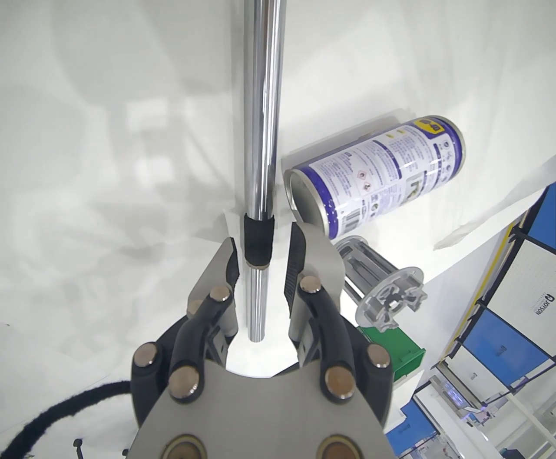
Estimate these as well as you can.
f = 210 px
### If I'm looking through this camera, how far away is the blue-and-white spray can at (378,166) in centimetres?
10.7 centimeters

### The green bin at (398,350): more than 80 centimeters from the lens or not?
yes

### What's the distance to the chrome rod at (260,108) from the camera position in centimetres?
9.7 centimeters

### Can you tell how far the finned metal spool at (382,282) is from the camera in centimetres?
13.6 centimeters

### depth of point (383,170)
Report lengths in centimetres.
10.8 centimeters

### From the camera's viewpoint, is point (292,263) closer in than point (297,210)?
yes

### Give the depth of point (279,163) relative to the camera. Report lengths in centimetres.
12.7 centimeters

### Looking at this photo, what's the depth of point (497,259) in centimetres?
220.5 centimeters

